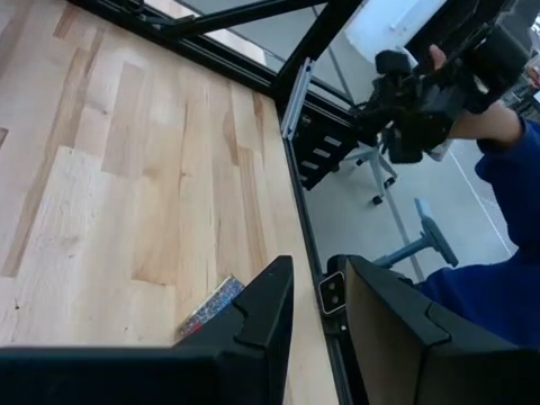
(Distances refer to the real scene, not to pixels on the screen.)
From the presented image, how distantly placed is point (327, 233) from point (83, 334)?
176.2 centimetres

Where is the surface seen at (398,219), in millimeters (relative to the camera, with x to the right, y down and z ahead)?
(906, 123, 2517)

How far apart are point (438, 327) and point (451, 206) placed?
3.561 metres

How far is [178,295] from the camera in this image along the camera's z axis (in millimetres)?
365

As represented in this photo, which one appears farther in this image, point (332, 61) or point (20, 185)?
point (332, 61)

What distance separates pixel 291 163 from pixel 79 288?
0.391 metres

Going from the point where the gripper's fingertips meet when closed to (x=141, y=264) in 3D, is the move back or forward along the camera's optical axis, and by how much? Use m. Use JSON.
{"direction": "forward", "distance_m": 0.254}

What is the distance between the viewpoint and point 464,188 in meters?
3.721

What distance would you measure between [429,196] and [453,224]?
31.7cm

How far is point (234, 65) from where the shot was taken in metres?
0.672

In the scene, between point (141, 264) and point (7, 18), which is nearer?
point (141, 264)

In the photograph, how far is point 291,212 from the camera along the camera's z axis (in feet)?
1.786

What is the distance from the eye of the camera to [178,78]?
586 millimetres

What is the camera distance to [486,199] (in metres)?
3.813

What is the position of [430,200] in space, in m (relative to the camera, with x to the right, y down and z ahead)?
(1.375, -0.014, 3.053)

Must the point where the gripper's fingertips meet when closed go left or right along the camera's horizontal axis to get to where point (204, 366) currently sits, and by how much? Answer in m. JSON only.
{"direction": "left", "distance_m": 0.022}

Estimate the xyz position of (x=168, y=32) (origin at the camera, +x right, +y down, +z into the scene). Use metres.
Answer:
(-0.165, -0.277, 0.600)

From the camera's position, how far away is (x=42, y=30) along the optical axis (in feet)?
1.573

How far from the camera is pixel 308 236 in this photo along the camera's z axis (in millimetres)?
531

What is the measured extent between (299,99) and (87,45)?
0.343 meters

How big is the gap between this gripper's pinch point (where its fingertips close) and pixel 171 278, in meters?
0.293

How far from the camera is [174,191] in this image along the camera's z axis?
1.449 feet

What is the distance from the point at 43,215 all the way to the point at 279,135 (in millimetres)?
406

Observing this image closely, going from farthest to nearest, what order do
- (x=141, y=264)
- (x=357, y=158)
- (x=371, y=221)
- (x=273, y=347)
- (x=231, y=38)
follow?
1. (x=357, y=158)
2. (x=371, y=221)
3. (x=231, y=38)
4. (x=141, y=264)
5. (x=273, y=347)

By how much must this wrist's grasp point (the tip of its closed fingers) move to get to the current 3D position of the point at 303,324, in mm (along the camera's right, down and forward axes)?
(24, 124, 320)

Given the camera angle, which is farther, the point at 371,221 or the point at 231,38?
the point at 371,221

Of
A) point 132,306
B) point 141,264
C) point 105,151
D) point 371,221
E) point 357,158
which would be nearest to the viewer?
point 132,306
